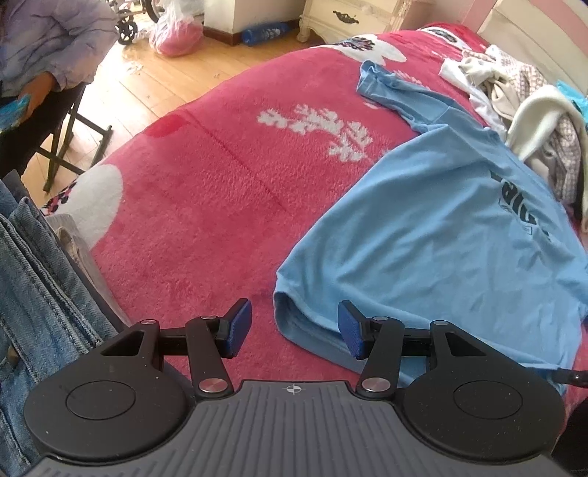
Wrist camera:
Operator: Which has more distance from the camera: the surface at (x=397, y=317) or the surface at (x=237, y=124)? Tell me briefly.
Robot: The surface at (x=237, y=124).
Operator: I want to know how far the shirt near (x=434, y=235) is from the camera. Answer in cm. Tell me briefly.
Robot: The shirt near (x=434, y=235) sits about 26.6 centimeters away.
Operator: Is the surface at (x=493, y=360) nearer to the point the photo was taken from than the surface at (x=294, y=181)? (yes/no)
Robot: Yes
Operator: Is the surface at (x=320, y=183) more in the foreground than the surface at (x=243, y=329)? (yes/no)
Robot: No
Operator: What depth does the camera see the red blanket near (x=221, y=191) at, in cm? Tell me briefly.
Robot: 24.1 centimeters.
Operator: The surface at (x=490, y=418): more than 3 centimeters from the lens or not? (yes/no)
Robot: Yes
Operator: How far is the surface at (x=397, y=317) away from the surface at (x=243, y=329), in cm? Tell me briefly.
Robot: Around 16.1 centimeters, point to point.
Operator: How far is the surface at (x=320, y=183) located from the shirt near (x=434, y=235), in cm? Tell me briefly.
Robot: I get 13.2 centimeters.
